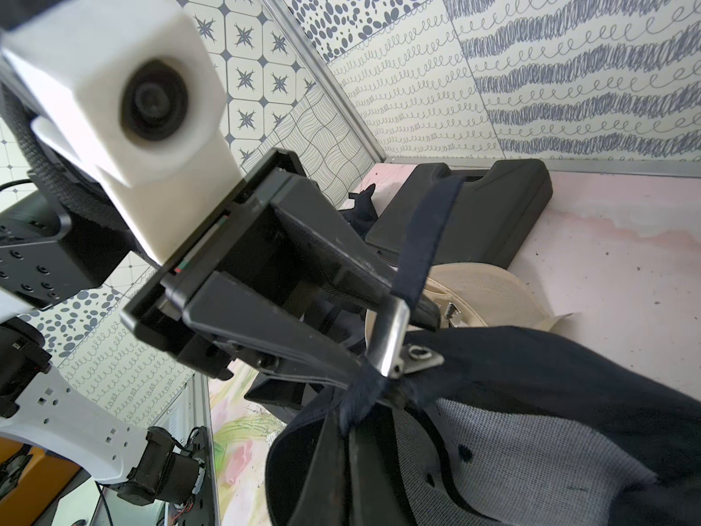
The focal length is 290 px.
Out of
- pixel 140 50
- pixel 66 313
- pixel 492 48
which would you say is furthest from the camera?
pixel 66 313

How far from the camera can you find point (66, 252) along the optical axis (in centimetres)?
16.0

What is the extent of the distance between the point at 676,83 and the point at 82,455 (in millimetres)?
801

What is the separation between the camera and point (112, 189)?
8.0 cm

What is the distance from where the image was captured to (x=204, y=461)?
54.5 centimetres

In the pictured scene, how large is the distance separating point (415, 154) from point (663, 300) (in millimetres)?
565

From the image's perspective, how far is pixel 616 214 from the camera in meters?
0.35

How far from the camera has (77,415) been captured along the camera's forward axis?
1.237ft

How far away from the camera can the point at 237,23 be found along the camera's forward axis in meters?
0.63

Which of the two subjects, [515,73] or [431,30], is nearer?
[515,73]

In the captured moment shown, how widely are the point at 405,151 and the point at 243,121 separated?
408 millimetres

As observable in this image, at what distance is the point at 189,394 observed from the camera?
0.74m

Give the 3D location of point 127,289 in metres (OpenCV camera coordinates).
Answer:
(-0.513, 0.056, 0.661)

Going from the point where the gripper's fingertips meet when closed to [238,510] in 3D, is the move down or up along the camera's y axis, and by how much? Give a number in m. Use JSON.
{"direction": "down", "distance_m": 0.299}

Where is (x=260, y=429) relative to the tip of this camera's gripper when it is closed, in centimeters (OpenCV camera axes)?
(-15.7, 22.2, 42.0)

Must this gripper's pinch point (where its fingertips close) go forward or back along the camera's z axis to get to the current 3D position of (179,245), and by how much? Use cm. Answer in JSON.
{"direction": "forward", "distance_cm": 2.2}

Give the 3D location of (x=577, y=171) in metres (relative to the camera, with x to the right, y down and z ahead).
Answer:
(0.327, -0.124, 0.432)

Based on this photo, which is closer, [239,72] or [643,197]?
[643,197]

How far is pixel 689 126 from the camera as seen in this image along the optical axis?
0.33 metres

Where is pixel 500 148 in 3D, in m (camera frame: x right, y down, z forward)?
(0.270, -0.193, 0.536)

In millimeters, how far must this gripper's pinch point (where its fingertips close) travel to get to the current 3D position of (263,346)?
36

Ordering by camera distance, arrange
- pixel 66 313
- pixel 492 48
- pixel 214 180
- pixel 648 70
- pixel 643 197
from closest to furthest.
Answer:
pixel 214 180 → pixel 648 70 → pixel 643 197 → pixel 492 48 → pixel 66 313

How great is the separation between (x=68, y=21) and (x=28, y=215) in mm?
177

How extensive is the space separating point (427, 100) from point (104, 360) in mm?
896

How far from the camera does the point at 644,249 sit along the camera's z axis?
0.32 m

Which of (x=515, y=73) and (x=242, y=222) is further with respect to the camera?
(x=515, y=73)

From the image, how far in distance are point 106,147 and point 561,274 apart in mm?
421
